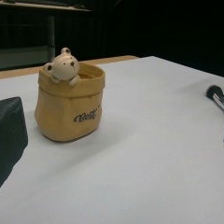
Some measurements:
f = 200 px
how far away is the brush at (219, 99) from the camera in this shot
around 38.8 cm

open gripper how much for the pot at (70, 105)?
around 7.3 cm

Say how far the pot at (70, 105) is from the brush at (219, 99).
around 30.4 cm

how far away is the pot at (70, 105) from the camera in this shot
around 21.9 cm

